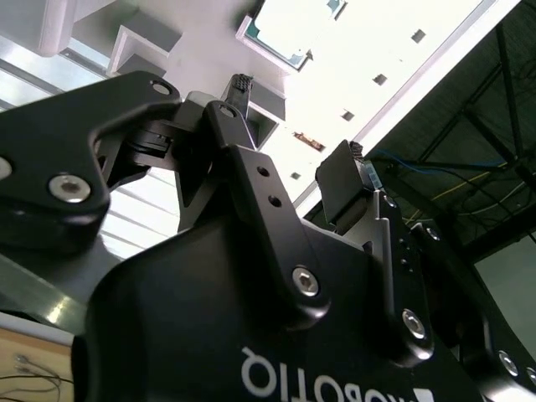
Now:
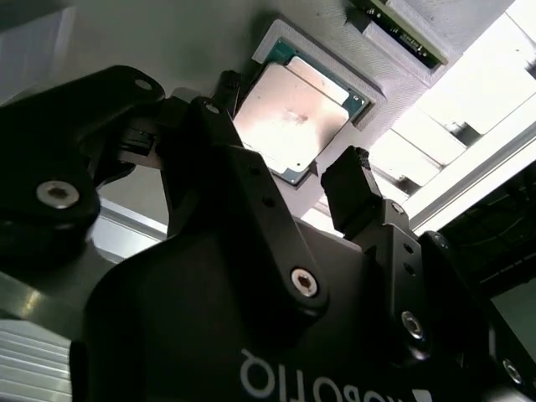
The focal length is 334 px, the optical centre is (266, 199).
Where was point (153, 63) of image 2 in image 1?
out of view
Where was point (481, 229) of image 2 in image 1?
[481, 197]
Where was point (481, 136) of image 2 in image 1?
[429, 33]
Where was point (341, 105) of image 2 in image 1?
[328, 2]
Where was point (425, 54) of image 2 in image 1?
out of view
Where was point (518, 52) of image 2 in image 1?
out of view
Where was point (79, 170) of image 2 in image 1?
on the gripper
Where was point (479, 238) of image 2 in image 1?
[479, 206]
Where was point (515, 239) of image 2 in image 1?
[514, 208]
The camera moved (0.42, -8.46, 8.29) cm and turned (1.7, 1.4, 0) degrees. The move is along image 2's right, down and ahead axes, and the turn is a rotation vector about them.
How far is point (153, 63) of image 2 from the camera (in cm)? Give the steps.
Same point in image 1: out of view, so can't triangulate
Depth by eye ≈ 14.2 cm
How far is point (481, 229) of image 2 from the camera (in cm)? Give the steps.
Same point in image 1: (481, 197)
Lens distortion: small
With the camera's turn undone = (481, 197) rotated by (-1.7, -1.4, 0) degrees = (470, 207)
Shift in y = 207 - 229 = -22 px
Pixels from centre = 207 - 199 = 8 px
Depth = (focal length · move down - pixels from centre · move ahead) / shift = (334 · (-8.46) - 8 · 8.29) / (-22) = (-2825.64 - 66.32) / (-22) = -2891.96 / (-22) = 131.5 cm
